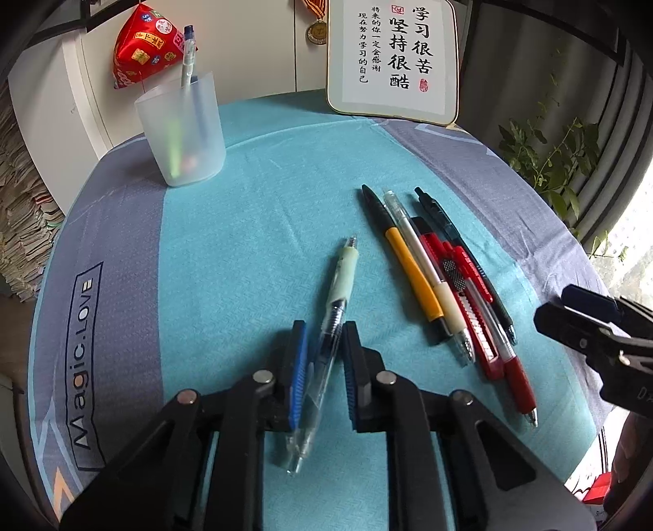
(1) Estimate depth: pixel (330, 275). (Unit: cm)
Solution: 15.0 centimetres
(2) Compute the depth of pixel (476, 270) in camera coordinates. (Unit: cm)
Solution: 13.9 centimetres
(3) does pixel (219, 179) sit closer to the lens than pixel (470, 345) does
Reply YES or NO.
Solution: NO
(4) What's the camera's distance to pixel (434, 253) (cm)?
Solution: 15.2 centimetres
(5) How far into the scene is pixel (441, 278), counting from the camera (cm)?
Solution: 14.0 centimetres
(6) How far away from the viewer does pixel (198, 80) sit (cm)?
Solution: 13.5 centimetres
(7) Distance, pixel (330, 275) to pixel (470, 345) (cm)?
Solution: 9.2 centimetres
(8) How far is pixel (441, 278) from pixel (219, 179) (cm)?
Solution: 20.2 centimetres
